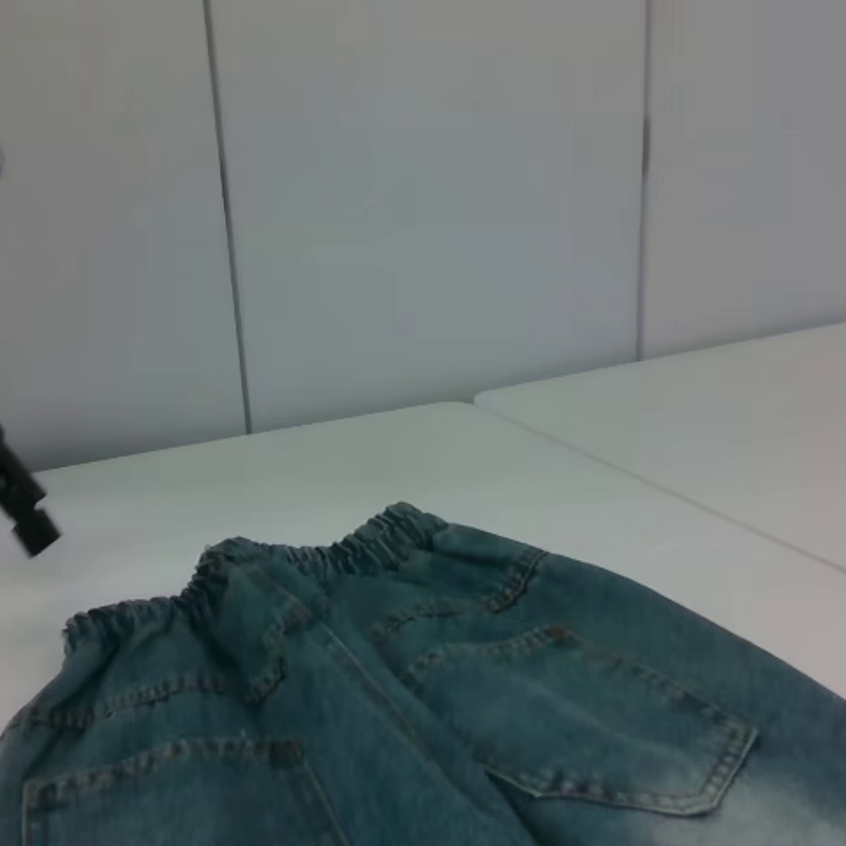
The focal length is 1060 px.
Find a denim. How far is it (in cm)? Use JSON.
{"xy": [425, 679], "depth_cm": 46.2}
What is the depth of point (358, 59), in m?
0.796
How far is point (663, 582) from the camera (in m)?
0.569
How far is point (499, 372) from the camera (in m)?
0.934
